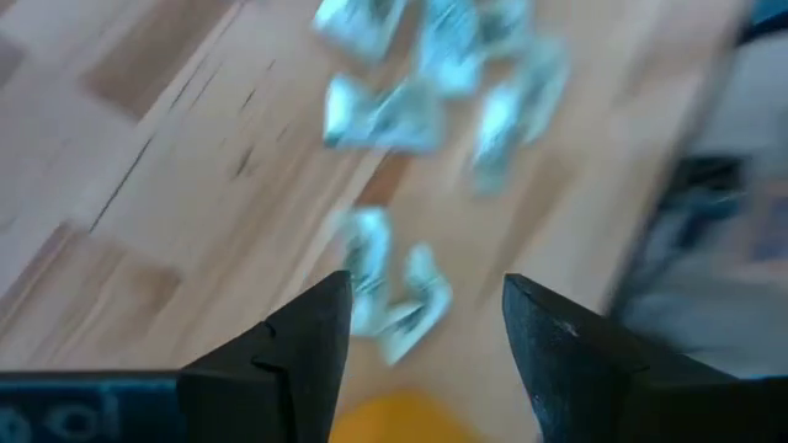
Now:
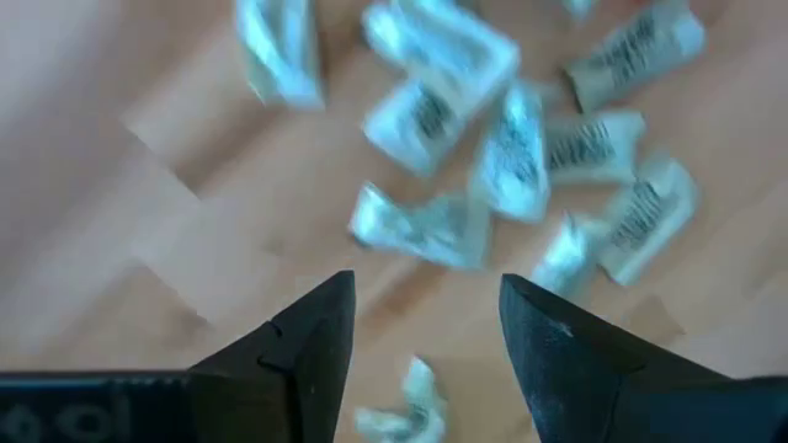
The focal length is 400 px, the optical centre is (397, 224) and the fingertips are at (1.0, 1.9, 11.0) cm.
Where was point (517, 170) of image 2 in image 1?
[451, 51]
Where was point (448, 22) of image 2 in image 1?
out of view
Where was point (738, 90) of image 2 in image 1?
out of view
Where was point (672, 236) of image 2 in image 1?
[559, 94]
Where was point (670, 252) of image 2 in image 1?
[562, 106]
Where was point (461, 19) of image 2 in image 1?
out of view
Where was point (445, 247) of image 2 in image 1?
[410, 132]
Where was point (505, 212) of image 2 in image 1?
[448, 90]
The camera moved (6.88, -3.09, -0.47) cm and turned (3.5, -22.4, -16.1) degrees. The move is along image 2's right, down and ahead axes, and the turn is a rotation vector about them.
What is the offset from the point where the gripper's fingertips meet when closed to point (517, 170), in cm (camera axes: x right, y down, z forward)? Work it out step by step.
Same point in image 1: (451, 51)
Lens distortion: small
Without the rotation = (451, 51) rotated by (-3.5, 22.4, 16.1) degrees = (676, 101)
Parallax in x = 676 - 517 = 159 px
Pixels from centre = 676 - 397 = 279 px
Depth = (focal length × move right - pixels from centre × move ahead) / parallax = (400 × 6.88 - 279 × (-0.47)) / 159 = (2752 - (-131.13)) / 159 = 2883.13 / 159 = 18.1 cm
Right of the camera = (x - centre x) × depth / focal length = (517 - 397) × 18.1 / 400 = 5.4 cm
Down from the camera = (y - centre y) × depth / focal length = (170 - 224) × 18.1 / 400 = -2.4 cm
From the fingertips = (right, down, depth) - fingertips = (5.4, -2.4, 18.1) - (1.0, 1.9, 11.0) = (4.4, -4.3, 7.1) cm
Between the fingers? no
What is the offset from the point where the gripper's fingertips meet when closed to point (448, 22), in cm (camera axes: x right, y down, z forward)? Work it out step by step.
Same point in image 1: out of view, so can't triangulate
Depth ≈ 16.1 cm
Right of the camera = (x - centre x) × depth / focal length = (448 - 397) × 16.1 / 400 = 2.1 cm
Down from the camera = (y - centre y) × depth / focal length = (22 - 224) × 16.1 / 400 = -8.1 cm
From the fingertips = (right, down, depth) - fingertips = (2.1, -8.1, 16.1) - (1.0, 1.9, 11.0) = (1.1, -10.0, 5.1) cm
Between the fingers? no
